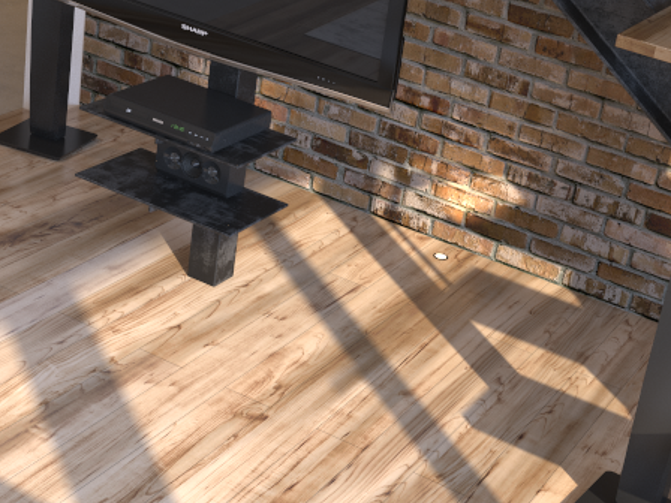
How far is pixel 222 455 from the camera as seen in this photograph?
3.23m

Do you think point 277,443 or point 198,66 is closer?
point 277,443

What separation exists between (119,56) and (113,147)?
0.37 metres

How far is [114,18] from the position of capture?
367 cm

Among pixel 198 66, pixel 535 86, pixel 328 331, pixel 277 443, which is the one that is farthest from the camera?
pixel 198 66

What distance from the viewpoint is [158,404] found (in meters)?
3.39

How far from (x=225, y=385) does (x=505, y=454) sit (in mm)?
747

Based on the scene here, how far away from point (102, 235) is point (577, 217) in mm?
1485

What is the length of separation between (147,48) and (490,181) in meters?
1.40

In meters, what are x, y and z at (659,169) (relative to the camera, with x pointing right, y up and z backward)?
(0.99, 0.25, -3.98)

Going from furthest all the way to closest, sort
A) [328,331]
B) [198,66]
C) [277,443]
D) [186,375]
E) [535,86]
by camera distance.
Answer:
[198,66], [535,86], [328,331], [186,375], [277,443]

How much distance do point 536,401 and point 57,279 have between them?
55.6 inches

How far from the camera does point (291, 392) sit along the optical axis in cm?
351

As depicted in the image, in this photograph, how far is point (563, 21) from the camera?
398cm

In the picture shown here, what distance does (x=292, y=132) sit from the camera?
4.64m

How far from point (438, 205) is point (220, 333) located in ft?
3.37

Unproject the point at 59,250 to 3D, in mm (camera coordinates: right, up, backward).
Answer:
(-822, 4, -4042)

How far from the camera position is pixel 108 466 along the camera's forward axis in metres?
3.14

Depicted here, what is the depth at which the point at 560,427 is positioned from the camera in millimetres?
3533

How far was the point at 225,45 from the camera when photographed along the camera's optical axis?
349 cm

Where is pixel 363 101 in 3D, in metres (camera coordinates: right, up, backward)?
(0.07, 0.38, -3.33)

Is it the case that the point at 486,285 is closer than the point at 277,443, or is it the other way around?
the point at 277,443

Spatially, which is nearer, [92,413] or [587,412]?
[92,413]
